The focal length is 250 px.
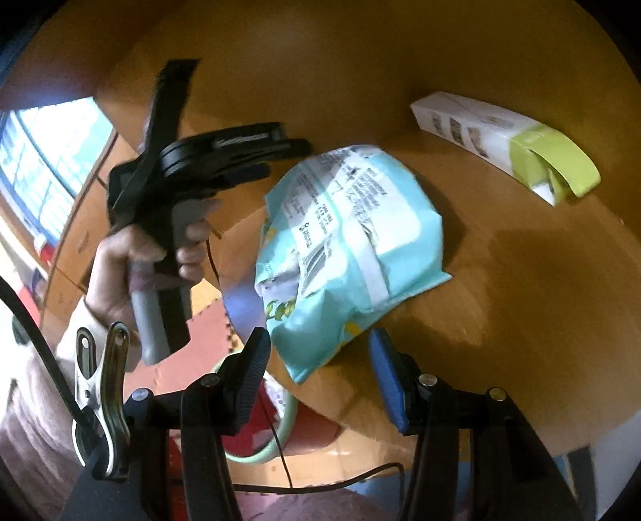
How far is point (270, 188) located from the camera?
0.328 m

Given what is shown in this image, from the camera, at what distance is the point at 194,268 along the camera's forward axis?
17.4 centimetres

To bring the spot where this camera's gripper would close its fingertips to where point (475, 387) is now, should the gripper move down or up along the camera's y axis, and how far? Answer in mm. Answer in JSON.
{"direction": "down", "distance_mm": 24}

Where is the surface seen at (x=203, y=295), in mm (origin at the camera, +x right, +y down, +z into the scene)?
(-576, 128, 1118)

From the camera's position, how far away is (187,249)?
16.6 centimetres

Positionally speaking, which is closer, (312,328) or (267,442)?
(312,328)

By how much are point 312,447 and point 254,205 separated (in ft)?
1.727

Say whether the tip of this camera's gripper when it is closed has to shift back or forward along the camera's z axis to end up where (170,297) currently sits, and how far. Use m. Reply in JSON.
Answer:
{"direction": "forward", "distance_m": 0.029}

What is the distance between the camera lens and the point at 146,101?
20.4cm

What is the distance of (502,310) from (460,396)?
0.069m

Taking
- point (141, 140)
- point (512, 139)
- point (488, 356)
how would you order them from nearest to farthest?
point (488, 356), point (512, 139), point (141, 140)

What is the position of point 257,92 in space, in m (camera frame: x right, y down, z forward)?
(-0.078, -0.219, 0.240)

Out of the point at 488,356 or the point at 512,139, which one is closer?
the point at 488,356

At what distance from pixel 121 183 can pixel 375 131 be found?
310mm

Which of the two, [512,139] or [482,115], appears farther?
[482,115]

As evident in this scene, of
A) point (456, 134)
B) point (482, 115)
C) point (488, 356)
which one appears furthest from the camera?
point (456, 134)

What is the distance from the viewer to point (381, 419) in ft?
0.361

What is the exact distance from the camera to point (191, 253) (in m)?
0.169

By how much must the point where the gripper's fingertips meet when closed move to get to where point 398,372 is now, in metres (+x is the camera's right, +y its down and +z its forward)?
(0.028, 0.002, -0.045)

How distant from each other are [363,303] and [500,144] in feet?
0.567

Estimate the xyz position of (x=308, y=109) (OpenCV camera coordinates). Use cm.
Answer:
(-1.5, -20.5, 26.8)

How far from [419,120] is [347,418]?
32.5cm

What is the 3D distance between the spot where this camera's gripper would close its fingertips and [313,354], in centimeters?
1.2

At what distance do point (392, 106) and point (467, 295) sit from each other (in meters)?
0.283

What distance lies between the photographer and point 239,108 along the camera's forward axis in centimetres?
24.9

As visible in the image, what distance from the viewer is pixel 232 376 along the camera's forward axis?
0.267 feet

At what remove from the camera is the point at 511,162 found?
14.1 cm
